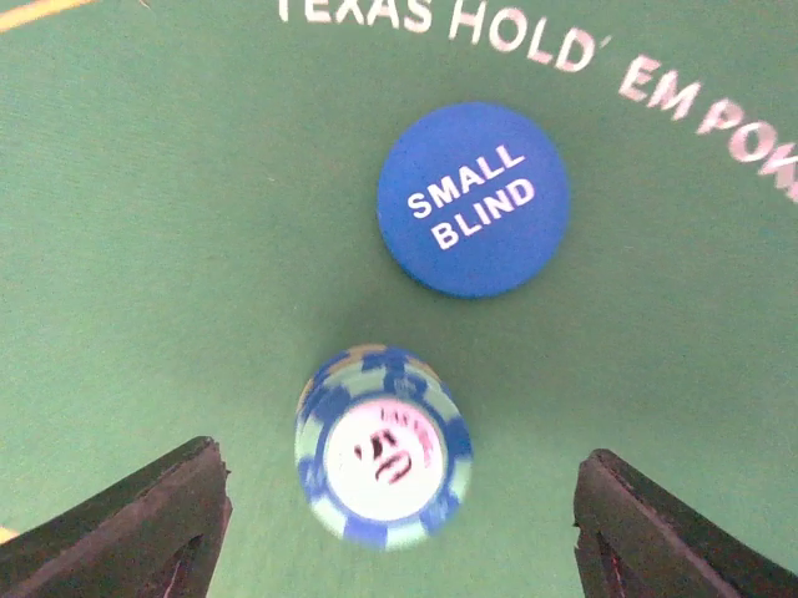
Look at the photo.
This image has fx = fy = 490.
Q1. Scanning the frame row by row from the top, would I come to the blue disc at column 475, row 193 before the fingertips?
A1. Yes.

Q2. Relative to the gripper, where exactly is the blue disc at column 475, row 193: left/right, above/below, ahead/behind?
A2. 1.7 cm to the right / 4.2 cm up / 5.0 cm forward.

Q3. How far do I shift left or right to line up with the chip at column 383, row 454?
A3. 0.5 cm to the left.

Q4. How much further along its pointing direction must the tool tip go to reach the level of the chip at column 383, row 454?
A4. ~1.3 cm.

